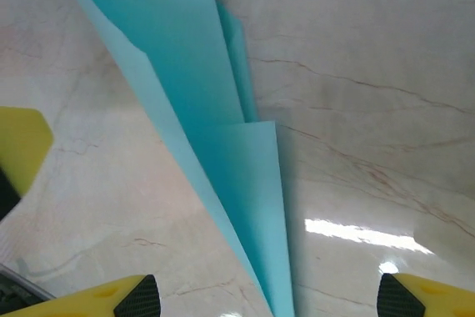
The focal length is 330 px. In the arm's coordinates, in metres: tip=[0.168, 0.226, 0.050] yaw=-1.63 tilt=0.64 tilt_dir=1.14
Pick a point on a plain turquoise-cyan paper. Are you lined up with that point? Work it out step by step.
Plain turquoise-cyan paper: pixel (177, 47)
Going straight down, the gripper lands at: (331, 235)
Offset right in the image ≈ -0.077 m
Offset up in the image ≈ 0.075 m
Image right, in the arm's axes = (cos(yaw), sin(yaw)) = (cos(-1.63), sin(-1.63)) = (-0.059, -0.998)
Image up, in the arm's axes = (-sin(yaw), cos(yaw)) = (0.998, -0.059)
Move = offset right · image right + offset up · image up = -0.077 · (-0.059, -0.998) + 0.075 · (0.998, -0.059) = (0.079, 0.072) m
Goal = tip + move = (0.168, 0.226) + (0.079, 0.072) = (0.247, 0.298) m
Distance to move = √(0.079² + 0.072²) = 0.107 m
Lined up (within 0.02 m)? 0.107 ≥ 0.02, so no
